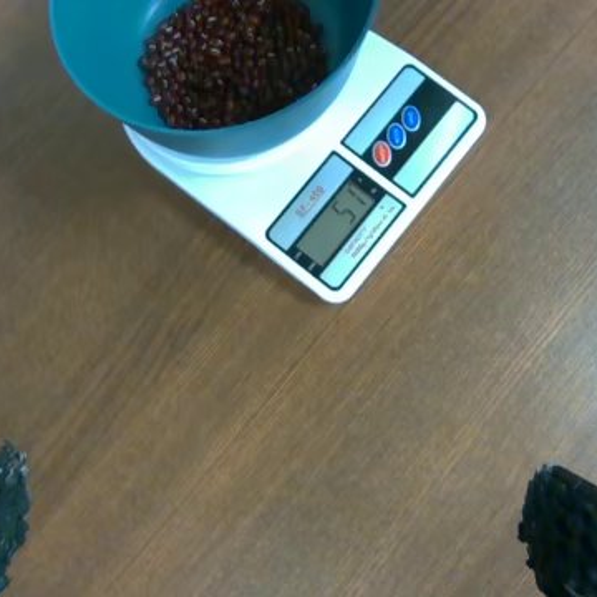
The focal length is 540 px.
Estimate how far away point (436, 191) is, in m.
0.336
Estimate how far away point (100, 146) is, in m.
0.371
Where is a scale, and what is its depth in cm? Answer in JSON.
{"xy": [322, 198], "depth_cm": 32.3}
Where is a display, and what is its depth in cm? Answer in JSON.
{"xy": [329, 231], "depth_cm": 32.0}
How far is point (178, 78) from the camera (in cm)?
32.4
